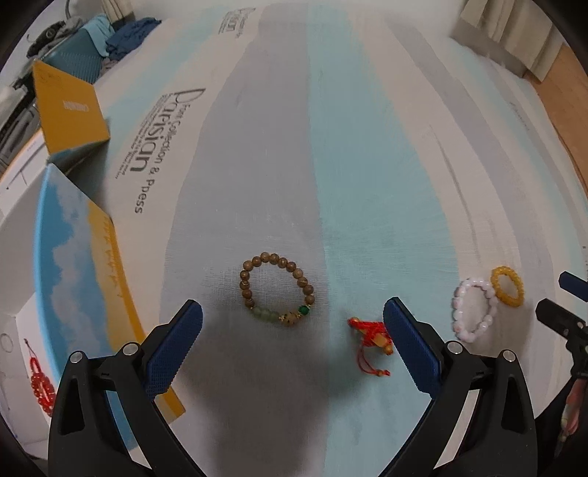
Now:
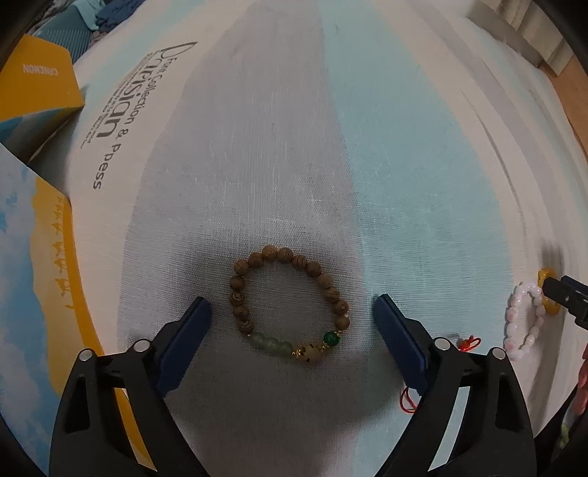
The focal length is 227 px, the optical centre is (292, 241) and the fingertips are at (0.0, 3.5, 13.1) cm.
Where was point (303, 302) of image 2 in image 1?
[285, 287]
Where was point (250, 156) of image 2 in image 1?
[252, 194]
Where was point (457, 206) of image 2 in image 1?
[401, 222]
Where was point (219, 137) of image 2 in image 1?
[231, 179]
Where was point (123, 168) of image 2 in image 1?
[159, 199]
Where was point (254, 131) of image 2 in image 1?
[255, 175]
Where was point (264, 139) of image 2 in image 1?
[262, 181]
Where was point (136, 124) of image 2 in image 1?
[165, 164]
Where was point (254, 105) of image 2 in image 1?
[255, 153]
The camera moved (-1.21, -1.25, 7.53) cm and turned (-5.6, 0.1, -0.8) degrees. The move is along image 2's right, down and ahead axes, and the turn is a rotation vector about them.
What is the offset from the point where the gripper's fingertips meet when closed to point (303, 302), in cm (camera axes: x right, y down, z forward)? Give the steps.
Same point in image 1: (285, 287)
Lens distortion: small
Corrected for the turn = (285, 287) rotated by (5.6, -0.1, 0.8) degrees = (284, 264)
Parallax in y = 264 - 302 = -38 px
Pixels from centre = 264 - 241 = 23 px
Depth = (focal length * move down - pixels from centre * move ahead) / parallax = (227 * (-1.25) - 23 * 7.53) / (-38) = (-283.75 - 173.19) / (-38) = -456.94 / (-38) = 12.0 cm
Right of the camera = (x - centre x) * depth / focal length = (303 - 292) * 12.0 / 227 = 0.6 cm
Down from the camera = (y - centre y) * depth / focal length = (302 - 241) * 12.0 / 227 = 3.2 cm
Offset = (right, down, depth) - fingertips = (0.6, 3.2, 12.0) - (0.0, 3.5, 13.1) = (0.6, -0.3, -1.1) cm
If I closed now, would that point be between the fingertips? yes
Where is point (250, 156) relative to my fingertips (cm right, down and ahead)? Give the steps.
Same point in image 1: (252, 194)
Lens distortion: too large to triangulate
Depth by eye ≈ 14.1 cm
Right of the camera ≈ -2.8 cm
Down from the camera ≈ -5.7 cm
Offset = (right, down, depth) - fingertips = (-2.8, -5.7, 14.1) - (0.0, 3.5, 13.1) = (-2.8, -9.2, 1.0) cm
If I closed now, would that point be between the fingertips? no
